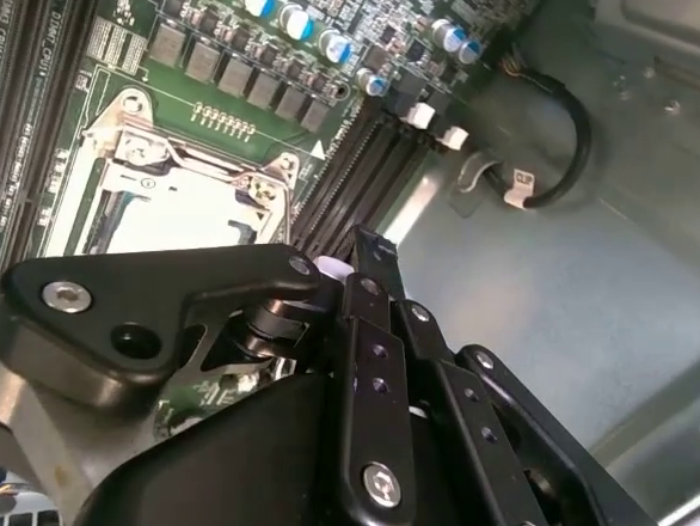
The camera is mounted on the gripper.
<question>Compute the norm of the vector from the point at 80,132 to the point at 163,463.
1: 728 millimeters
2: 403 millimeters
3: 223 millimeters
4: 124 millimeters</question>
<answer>4: 124 millimeters</answer>
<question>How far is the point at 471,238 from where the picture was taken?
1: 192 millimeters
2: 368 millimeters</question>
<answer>1: 192 millimeters</answer>
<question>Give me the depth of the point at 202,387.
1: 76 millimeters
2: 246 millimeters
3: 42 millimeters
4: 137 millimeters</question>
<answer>2: 246 millimeters</answer>
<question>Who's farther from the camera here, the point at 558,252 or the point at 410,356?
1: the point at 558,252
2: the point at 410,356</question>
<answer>1: the point at 558,252</answer>
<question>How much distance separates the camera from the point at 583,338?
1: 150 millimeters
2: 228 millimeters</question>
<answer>1: 150 millimeters</answer>
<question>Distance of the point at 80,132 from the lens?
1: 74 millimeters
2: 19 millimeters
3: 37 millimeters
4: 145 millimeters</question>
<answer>4: 145 millimeters</answer>
